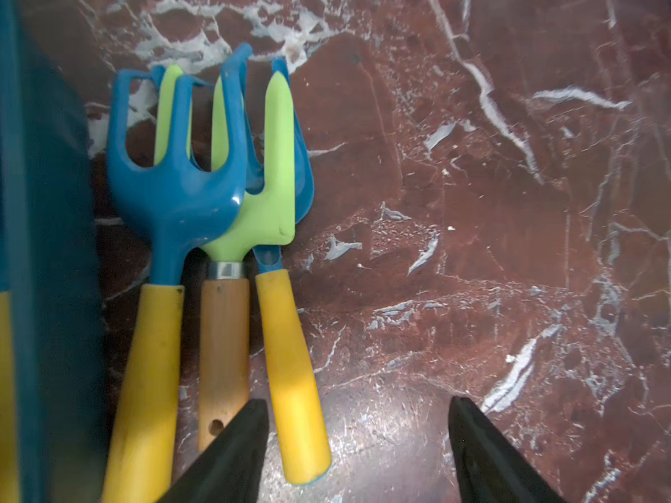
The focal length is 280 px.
- closer to viewer the point at (397,92) vs the rake at (292,370): the rake at (292,370)
- true distance the rake at (292,370) to the bench at (523,261): 19 cm
- viewer distance to the bench at (523,261): 21 cm
- the point at (277,168) range from camera: 16 cm
- depth reading for the point at (371,430): 17 cm
- the point at (203,198) camera distance: 14 cm
